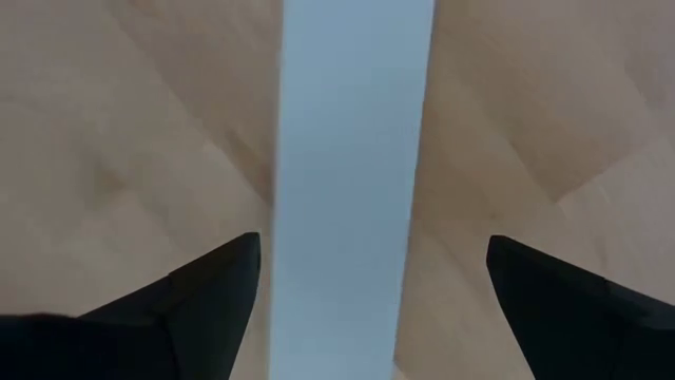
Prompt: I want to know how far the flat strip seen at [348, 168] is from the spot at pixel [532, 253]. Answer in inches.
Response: 2.5in

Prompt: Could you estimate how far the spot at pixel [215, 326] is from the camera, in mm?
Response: 75mm

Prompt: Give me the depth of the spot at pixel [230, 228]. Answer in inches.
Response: 5.5in

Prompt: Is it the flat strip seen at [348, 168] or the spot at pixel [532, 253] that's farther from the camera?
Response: The flat strip seen at [348, 168]

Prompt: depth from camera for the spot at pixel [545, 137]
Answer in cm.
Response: 12.1cm

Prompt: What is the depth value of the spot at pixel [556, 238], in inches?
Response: 5.0in

